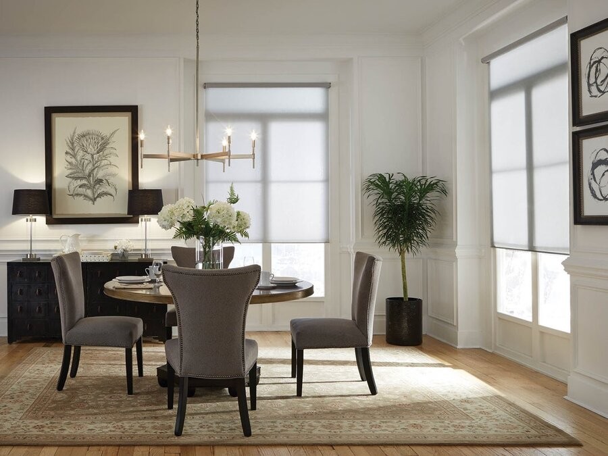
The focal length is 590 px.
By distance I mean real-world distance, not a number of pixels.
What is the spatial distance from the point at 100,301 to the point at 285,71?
3032 millimetres

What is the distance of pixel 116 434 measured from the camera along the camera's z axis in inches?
125

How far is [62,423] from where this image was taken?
3.35 m

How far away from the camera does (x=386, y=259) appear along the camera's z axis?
20.2 ft

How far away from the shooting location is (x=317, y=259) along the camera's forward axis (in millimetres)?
6430

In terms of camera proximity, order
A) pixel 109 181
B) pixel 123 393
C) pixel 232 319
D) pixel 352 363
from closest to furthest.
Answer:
pixel 232 319 → pixel 123 393 → pixel 352 363 → pixel 109 181

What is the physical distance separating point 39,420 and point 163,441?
847 mm

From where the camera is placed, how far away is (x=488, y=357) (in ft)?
16.7

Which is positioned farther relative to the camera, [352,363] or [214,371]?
[352,363]

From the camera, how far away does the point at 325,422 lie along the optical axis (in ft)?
11.1

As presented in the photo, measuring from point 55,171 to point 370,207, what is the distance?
3.27 metres

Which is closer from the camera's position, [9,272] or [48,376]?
[48,376]

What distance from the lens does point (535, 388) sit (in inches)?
161

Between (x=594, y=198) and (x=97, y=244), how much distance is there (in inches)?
183

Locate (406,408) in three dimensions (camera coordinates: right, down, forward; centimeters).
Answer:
(63, 111, 364)

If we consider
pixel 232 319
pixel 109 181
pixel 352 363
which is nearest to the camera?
pixel 232 319

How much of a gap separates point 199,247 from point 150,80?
2953 mm

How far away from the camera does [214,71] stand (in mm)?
6348

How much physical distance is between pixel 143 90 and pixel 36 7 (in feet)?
4.16

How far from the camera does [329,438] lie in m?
3.14

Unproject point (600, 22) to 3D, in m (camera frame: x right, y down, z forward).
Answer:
(1.71, -1.19, 3.42)

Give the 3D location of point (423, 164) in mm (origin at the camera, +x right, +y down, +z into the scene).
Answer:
(1245, -663, 6184)

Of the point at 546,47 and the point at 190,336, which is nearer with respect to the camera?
the point at 190,336
